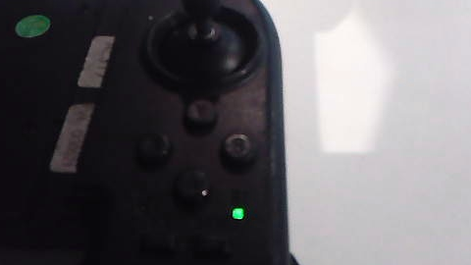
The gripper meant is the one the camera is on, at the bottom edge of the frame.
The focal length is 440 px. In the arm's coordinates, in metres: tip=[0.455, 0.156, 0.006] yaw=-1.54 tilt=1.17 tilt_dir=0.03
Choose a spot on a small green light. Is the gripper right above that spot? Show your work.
Small green light: pixel (237, 215)
Going straight down, the gripper lands at: (189, 258)
Gap right in the image ≈ 0.010 m
Gap up in the image ≈ 0.002 m
Image right, in the arm's axes = (cos(yaw), sin(yaw)) = (cos(-1.54), sin(-1.54)) = (0.031, -1.000)
Image up, in the arm's axes = (-sin(yaw), cos(yaw)) = (1.000, 0.031)
Move = gap right · image right + gap up · image up = 0.010 · (0.031, -1.000) + 0.002 · (1.000, 0.031) = (0.002, -0.010) m
New position = tip + move = (0.455, 0.156) + (0.002, -0.010) = (0.457, 0.146) m
Distance to move = √(0.002² + (-0.010)²) = 0.010 m
Lined up (within 0.02 m)? 0.010 < 0.02, so yes
